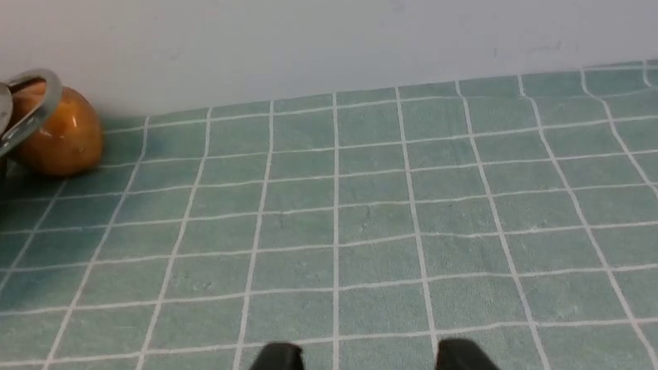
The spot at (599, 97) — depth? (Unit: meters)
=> I'd estimate 0.521 meters.
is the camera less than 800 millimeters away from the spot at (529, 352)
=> Yep
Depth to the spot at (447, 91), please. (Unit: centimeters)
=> The depth is 56.0 centimeters.
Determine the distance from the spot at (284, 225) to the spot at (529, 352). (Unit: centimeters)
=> I get 17.4 centimeters.
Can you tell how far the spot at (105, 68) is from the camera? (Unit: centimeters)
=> 57.2 centimeters or so.
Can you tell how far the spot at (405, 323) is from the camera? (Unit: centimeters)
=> Roughly 34.6 centimeters from the viewpoint.
